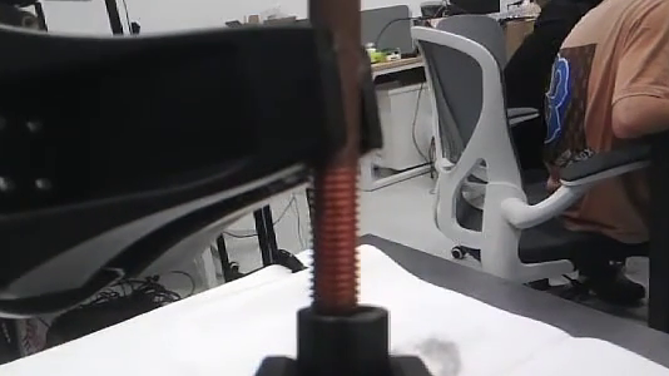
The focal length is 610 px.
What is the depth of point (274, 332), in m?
0.677
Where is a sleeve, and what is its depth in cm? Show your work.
Location: (650, 54)
Edge pixels: (647, 95), (652, 2)
Apparent size = √((652 - 647)² + (95 - 2)²) = 93 px
Real size ≈ 18.2 cm
Depth = focal length · real size / apparent size = 610 · 18.2 / 93 = 119.4 cm
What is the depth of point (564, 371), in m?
0.537
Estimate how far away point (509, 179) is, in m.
1.540
